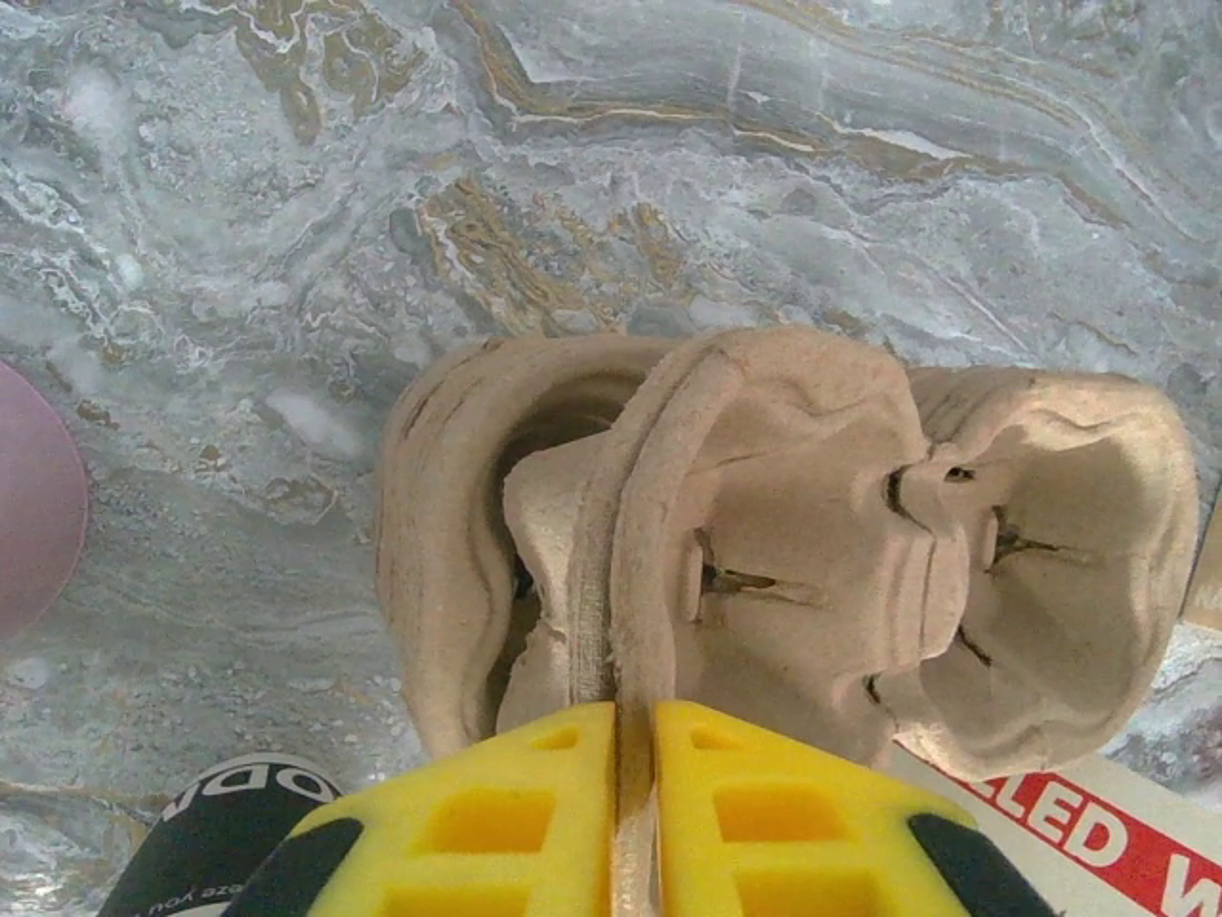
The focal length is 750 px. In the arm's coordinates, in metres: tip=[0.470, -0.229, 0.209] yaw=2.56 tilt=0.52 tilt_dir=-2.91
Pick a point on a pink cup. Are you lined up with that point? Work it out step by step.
Pink cup: pixel (44, 491)
Where the gripper would land: (596, 702)
Offset right in the image ~ -0.117 m
Offset up in the image ~ 0.018 m
Image right, in the arm's axes = (cos(yaw), sin(yaw)) = (cos(2.56), sin(2.56)) = (-0.836, 0.549)
Image up, in the arm's axes = (-sin(yaw), cos(yaw)) = (-0.549, -0.836)
Move = offset right * image right + offset up * image up = -0.117 * (-0.836, 0.549) + 0.018 * (-0.549, -0.836) = (0.088, -0.079) m
Target = tip + move = (0.470, -0.229) + (0.088, -0.079) = (0.558, -0.308) m
Length of the move = sqrt(0.088**2 + (-0.079)**2) = 0.118 m
Lined up (within 0.02 m)? 0.118 >= 0.02, so no
